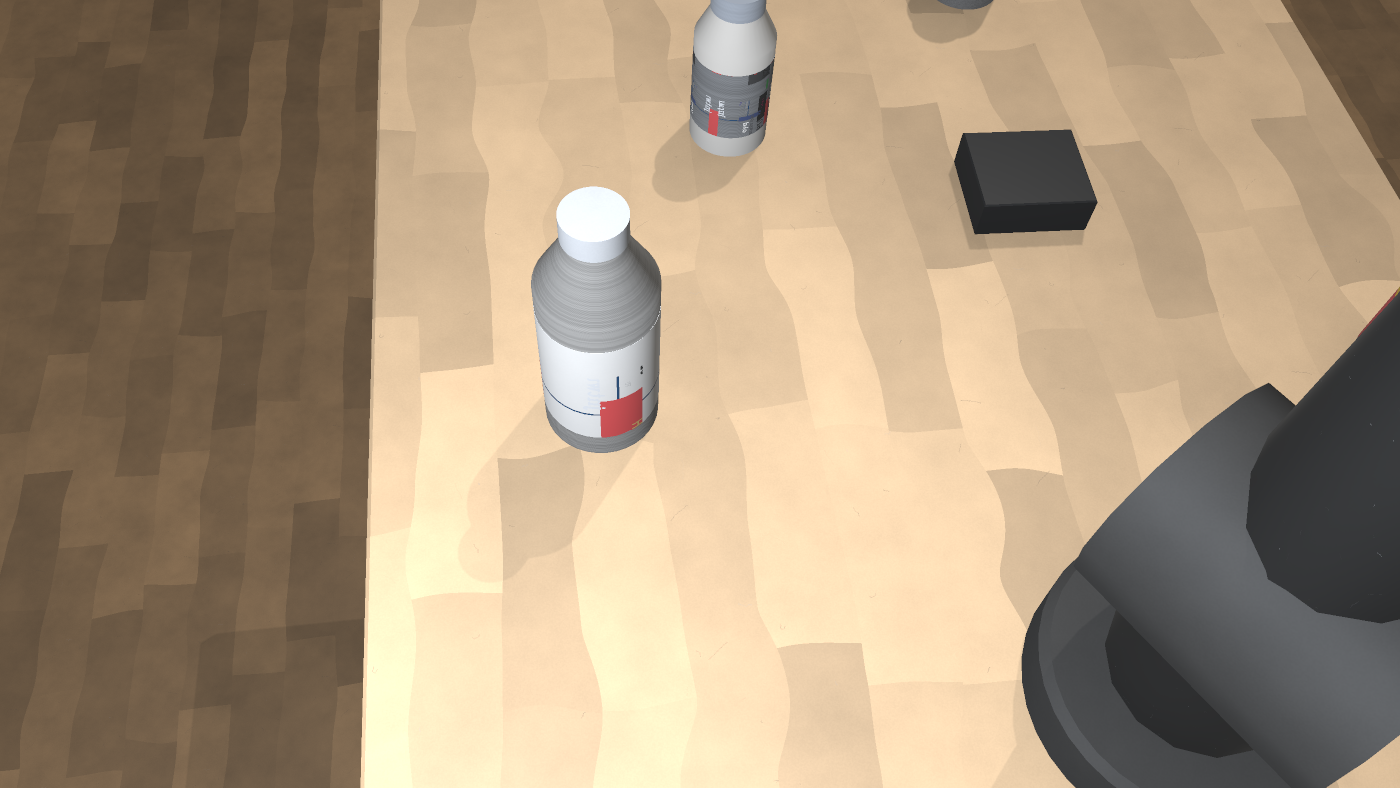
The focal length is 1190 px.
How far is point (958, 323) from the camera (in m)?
0.64
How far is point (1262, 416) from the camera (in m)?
0.42
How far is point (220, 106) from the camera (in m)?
1.72
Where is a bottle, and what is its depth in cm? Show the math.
Pixel: (598, 325)
Opposite edges: (535, 320), (660, 320)
Apparent size = 660 - 535 = 125 px
Actual size ≈ 5.4 cm
Distance from the camera = focal length · actual size / apparent size = 1190 · 5.4 / 125 = 51.4 cm
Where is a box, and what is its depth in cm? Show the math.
Pixel: (1024, 181)
Opposite edges: (960, 184), (1088, 178)
Apparent size = √((1088 - 960)² + (184 - 178)²) = 128 px
Actual size ≈ 7.1 cm
Distance from the camera = focal length · actual size / apparent size = 1190 · 7.1 / 128 = 66.0 cm
